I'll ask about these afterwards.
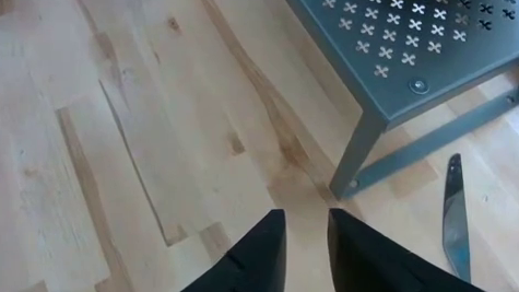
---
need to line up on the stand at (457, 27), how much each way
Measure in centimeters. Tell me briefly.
Slide 7.8 centimetres to the right and 5.9 centimetres up.
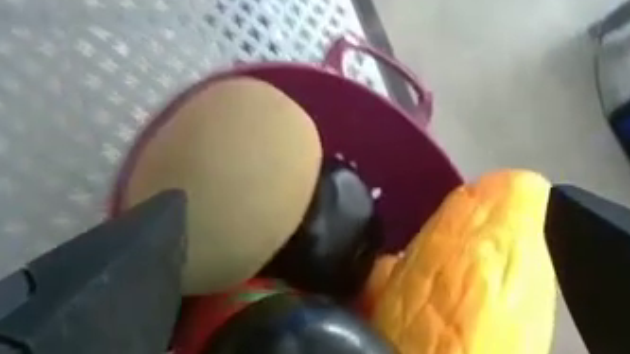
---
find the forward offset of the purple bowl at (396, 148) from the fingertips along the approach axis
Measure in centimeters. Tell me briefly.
Approximately 13.1 centimetres.
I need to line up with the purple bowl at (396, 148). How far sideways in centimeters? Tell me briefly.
It comes to 1.7 centimetres to the right.
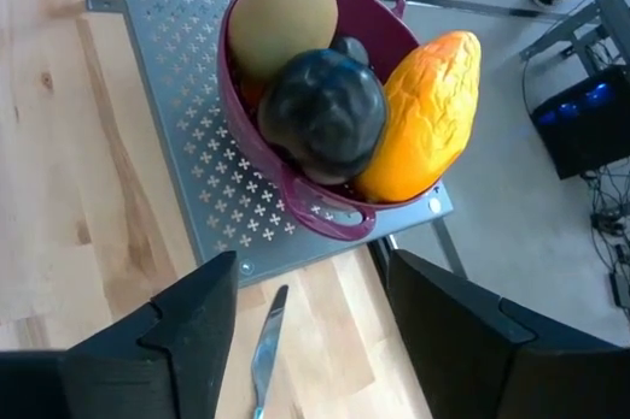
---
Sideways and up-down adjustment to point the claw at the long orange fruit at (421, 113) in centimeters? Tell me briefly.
I'd say 5.5 centimetres to the right and 3.0 centimetres up.
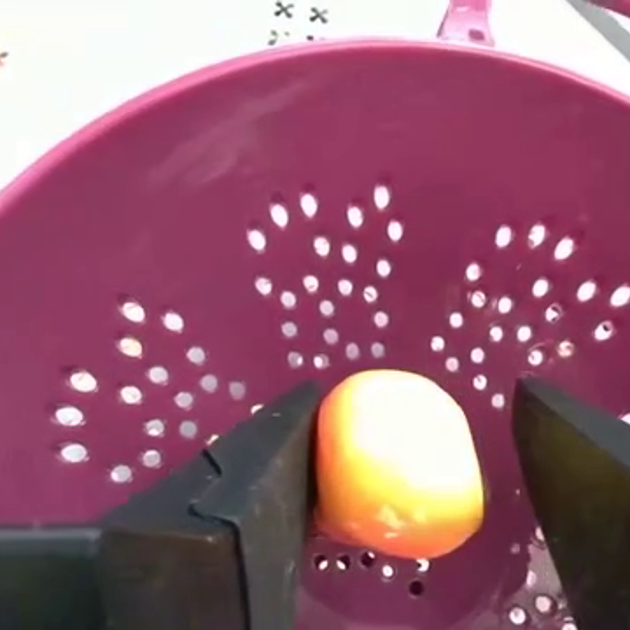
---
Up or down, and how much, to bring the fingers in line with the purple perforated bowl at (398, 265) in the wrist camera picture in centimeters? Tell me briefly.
The purple perforated bowl at (398, 265) is 2.1 centimetres up.
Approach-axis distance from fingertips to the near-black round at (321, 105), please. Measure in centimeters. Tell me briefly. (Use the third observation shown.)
The near-black round at (321, 105): 6.2 centimetres.
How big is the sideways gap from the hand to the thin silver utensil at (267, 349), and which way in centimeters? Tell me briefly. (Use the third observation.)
Close to 2.8 centimetres to the left.
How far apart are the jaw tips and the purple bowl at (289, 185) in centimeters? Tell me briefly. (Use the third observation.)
Around 6.9 centimetres, I'd say.
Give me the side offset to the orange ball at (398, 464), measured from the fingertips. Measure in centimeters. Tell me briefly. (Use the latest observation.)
Maybe 0.7 centimetres to the left.
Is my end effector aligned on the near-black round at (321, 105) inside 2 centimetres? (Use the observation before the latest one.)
No
